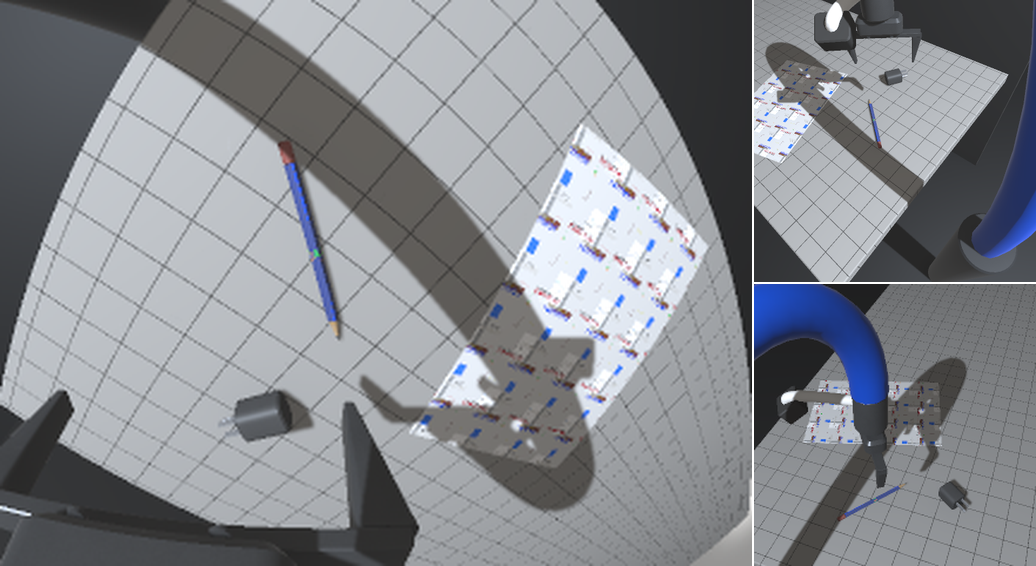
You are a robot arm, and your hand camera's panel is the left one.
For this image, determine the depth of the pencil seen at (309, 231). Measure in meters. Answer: 0.262 meters
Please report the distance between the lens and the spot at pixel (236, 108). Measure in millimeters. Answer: 230 millimeters
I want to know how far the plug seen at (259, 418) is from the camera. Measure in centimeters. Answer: 29.0 centimeters
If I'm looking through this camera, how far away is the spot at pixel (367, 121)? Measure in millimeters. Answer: 247 millimeters
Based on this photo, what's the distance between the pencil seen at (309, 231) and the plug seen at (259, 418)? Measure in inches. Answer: 5.8 inches
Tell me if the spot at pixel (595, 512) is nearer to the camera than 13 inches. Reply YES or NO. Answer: NO
